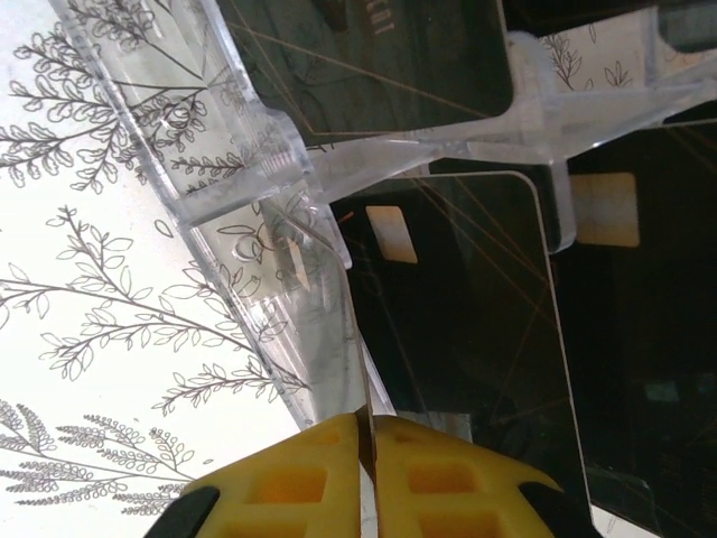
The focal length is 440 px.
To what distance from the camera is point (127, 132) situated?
0.331 feet

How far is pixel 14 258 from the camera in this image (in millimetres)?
104

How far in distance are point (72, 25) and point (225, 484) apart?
9.6 cm

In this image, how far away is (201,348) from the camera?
0.125m

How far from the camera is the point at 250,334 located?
128 mm

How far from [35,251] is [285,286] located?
6.1cm

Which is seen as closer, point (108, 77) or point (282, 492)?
point (282, 492)

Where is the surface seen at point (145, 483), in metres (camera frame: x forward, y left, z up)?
(0.136, 0.068, -0.068)

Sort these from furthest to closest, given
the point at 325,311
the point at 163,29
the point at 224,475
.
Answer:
the point at 325,311, the point at 163,29, the point at 224,475

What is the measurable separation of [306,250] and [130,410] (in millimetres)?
70

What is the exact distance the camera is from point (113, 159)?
10.2 centimetres

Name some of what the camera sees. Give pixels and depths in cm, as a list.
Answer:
- tray [224, 112]: 10.5 cm

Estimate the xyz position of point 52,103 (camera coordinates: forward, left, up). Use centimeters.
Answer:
(9.5, 6.8, 3.6)

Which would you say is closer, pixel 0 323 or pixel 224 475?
pixel 224 475

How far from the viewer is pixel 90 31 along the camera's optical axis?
0.092m

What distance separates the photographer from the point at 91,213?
4.13 inches

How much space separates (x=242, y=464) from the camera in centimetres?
7.0
